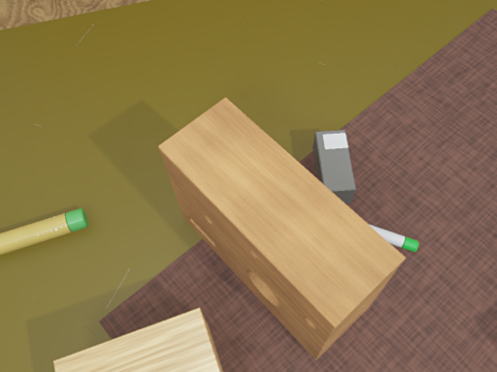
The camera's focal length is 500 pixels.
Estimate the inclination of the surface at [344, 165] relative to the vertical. 90 deg
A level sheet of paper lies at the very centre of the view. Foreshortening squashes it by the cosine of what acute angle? 28 deg
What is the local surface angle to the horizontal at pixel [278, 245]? 0 deg
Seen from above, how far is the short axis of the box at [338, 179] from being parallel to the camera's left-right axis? 1 deg
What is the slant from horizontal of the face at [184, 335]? 0 deg
